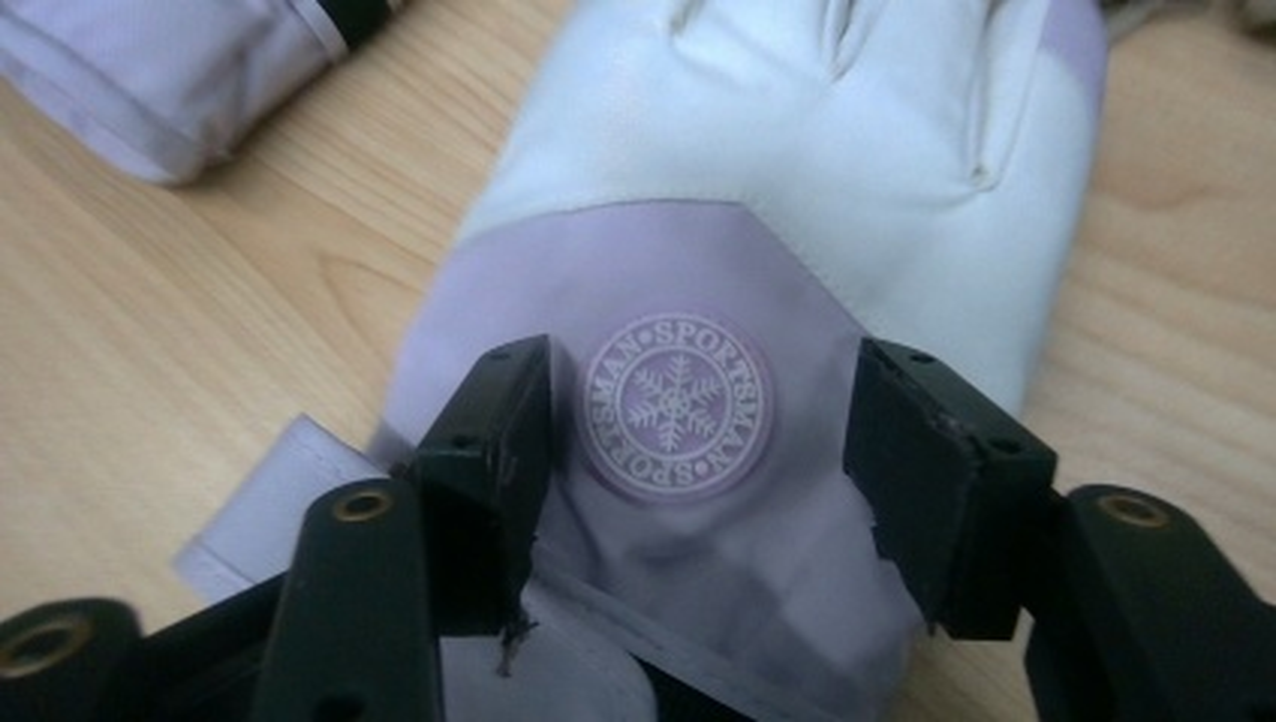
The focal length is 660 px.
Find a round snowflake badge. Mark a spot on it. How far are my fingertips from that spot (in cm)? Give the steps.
Where the fingertips would meet: at (688, 398), depth: about 11.2 cm
Round snowflake badge: at (675, 425), depth: about 9.9 cm
Forward = object depth - fingertip depth = 9.9 - 11.2 = -1.3 cm
Right of the fingertips: about -0.3 cm
Down from the fingertips: about 0.3 cm
Straight-line distance = sqrt(forward^2 + right^2 + down^2) = sqrt((-1.3)^2 + (-0.3)^2 + 0.3^2) = 1.4 cm
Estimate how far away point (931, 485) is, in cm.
7.5
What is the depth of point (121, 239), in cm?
15.9
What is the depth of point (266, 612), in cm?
6.2
